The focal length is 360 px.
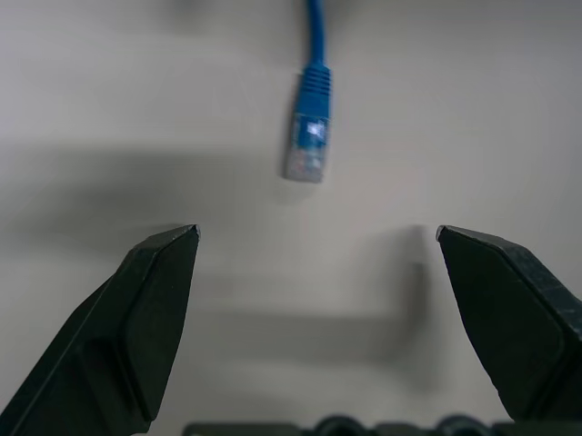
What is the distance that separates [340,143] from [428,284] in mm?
52

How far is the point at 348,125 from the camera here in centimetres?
11.5

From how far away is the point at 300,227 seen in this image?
11.2cm

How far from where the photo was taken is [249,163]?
0.11 meters

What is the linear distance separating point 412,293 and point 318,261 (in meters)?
0.03

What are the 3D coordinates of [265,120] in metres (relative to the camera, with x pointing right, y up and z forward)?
(-0.008, 0.032, 0.116)

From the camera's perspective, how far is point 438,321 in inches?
4.20

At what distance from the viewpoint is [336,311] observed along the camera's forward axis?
0.11 metres

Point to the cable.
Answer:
(314, 109)

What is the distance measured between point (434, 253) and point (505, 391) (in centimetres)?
4.5

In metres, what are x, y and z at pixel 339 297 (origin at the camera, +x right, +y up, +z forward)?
(0.015, -0.024, 0.109)

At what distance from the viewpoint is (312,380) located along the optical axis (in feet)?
0.34

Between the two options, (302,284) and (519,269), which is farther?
(302,284)

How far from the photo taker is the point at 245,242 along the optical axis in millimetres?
110

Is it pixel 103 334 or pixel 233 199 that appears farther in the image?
pixel 233 199

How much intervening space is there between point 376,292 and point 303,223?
31 millimetres

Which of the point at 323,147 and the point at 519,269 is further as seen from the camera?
the point at 323,147

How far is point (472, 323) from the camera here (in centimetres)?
8.6
